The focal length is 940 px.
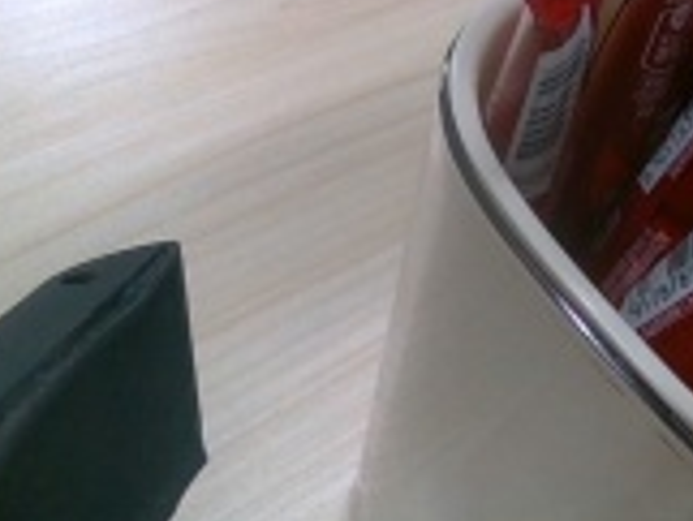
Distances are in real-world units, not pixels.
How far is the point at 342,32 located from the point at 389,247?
0.095 metres

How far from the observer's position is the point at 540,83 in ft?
0.359

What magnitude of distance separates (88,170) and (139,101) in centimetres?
3.1

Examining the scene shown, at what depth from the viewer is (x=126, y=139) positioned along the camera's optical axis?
0.289 m

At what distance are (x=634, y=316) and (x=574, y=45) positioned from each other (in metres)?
0.041

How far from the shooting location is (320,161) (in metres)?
0.293

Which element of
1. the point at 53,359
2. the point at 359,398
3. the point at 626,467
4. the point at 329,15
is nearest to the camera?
the point at 53,359

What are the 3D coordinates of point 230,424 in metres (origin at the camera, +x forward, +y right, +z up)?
(0.238, -0.027, -0.040)

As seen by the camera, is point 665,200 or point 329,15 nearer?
point 665,200

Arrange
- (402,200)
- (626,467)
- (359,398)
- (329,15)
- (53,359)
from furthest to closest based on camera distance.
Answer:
(329,15)
(402,200)
(359,398)
(626,467)
(53,359)

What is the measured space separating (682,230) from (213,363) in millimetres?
144

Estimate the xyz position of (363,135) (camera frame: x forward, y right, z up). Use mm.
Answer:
(302, 6, 40)

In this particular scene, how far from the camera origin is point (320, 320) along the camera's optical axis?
0.847 feet

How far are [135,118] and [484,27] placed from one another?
0.188 meters

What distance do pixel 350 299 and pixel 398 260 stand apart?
2.0 cm

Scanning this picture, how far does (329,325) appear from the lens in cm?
25.8

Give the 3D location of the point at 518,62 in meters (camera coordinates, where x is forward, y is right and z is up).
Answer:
(0.108, 0.020, 0.023)

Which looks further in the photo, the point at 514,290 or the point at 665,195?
the point at 665,195

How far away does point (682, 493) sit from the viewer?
99 mm

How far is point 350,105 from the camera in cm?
31.0

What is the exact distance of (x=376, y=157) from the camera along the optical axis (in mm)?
297

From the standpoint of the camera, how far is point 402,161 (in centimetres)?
29.8

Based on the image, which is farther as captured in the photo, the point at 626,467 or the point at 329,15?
the point at 329,15
